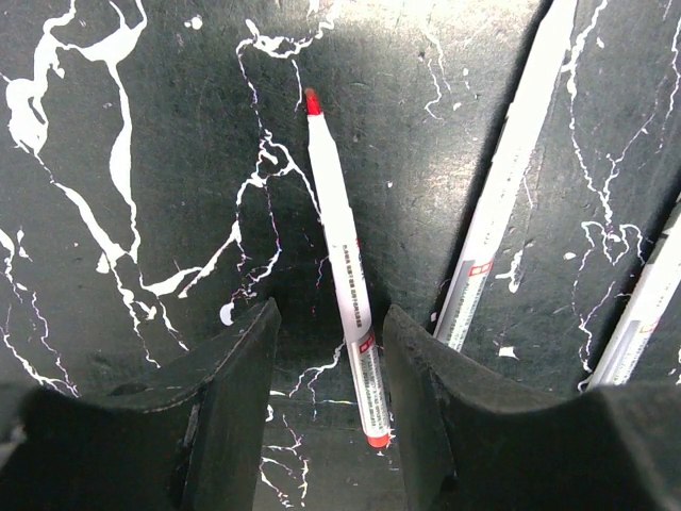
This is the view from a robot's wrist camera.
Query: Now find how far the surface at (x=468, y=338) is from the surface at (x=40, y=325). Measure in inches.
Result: 6.2 inches
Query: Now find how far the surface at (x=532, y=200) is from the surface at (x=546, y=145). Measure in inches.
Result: 0.7 inches
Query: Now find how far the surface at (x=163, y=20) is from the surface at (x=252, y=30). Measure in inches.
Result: 0.9 inches
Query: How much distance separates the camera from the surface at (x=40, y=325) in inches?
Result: 6.0 inches
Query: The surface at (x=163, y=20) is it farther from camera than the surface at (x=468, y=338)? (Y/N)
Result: N
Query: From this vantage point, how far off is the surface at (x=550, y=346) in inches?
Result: 6.2 inches
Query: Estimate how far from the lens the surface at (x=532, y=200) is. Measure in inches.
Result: 5.2 inches
